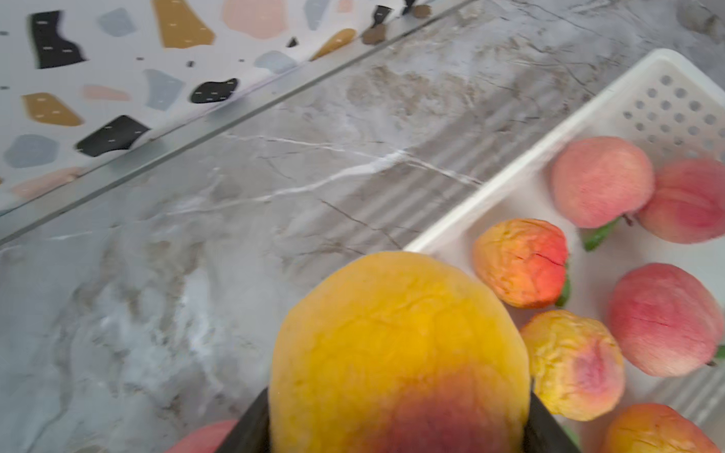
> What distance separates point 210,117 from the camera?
It's about 35.9 centimetres away.
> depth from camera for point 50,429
About 28.6 centimetres from the camera.
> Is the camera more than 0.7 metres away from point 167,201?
no
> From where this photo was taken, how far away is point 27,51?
Estimated at 25.4 centimetres.
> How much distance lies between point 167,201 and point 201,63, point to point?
Roughly 12.2 centimetres.
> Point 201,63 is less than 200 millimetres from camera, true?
no
